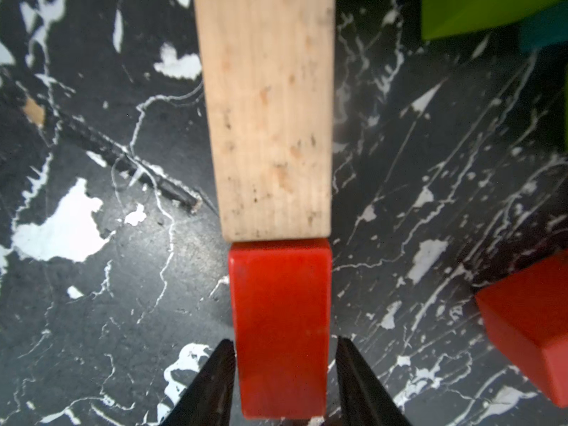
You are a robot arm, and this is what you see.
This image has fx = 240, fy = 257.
Prompt: I'd like to know the vertical offset, gripper frame, from my fingers' line to the beige brick located at (272, 121). (in centimeters)
Response: 8.1 cm up

Prompt: What's the range from the camera to the beige brick located at (272, 121)? (in centimeters)
Response: approx. 6.1 cm

Prompt: How far are the gripper fingertips from the red brick located at (279, 313)? (in centimeters)
Response: approx. 3.2 cm

Prompt: To get my fingers lined up with the beige brick located at (272, 121), which way and how far do I move sideways? (in centimeters)
Response: 0.5 cm left

